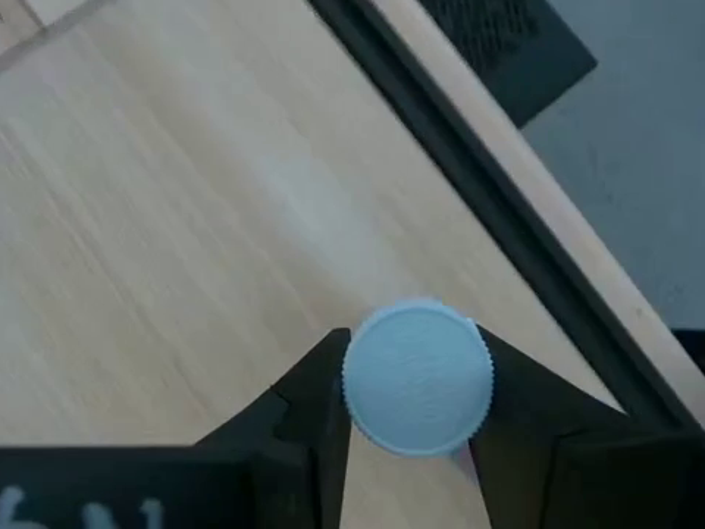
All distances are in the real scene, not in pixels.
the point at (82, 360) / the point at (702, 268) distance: 131 centimeters
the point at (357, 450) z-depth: 16 centimeters
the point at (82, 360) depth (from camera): 15 centimeters
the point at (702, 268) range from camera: 110 centimeters
